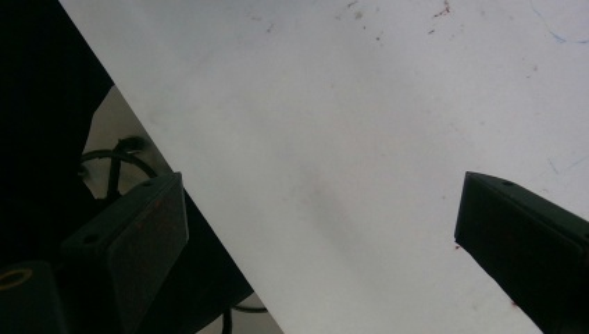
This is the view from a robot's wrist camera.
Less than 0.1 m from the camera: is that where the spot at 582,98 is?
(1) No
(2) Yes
1
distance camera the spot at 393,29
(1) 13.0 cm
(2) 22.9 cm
2
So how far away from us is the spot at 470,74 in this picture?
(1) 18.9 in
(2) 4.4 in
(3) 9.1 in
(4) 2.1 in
3
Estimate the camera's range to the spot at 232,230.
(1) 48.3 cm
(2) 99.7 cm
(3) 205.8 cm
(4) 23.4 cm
4
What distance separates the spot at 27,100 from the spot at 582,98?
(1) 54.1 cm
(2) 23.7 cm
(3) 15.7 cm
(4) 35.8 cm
1
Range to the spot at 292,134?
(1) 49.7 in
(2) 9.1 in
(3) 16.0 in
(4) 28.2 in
2
